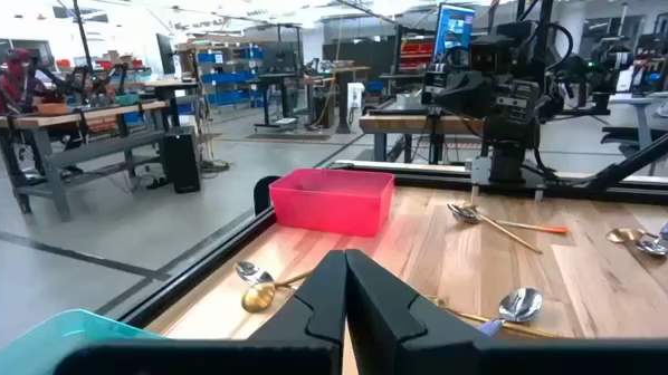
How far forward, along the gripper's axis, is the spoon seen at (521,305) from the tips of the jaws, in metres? 0.209 metres.
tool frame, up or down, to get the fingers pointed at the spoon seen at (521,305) Down.
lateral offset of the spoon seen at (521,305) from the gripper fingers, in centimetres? 19.7 centimetres right.
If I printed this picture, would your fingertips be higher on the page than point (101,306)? Yes.
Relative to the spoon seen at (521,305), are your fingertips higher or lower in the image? Higher.
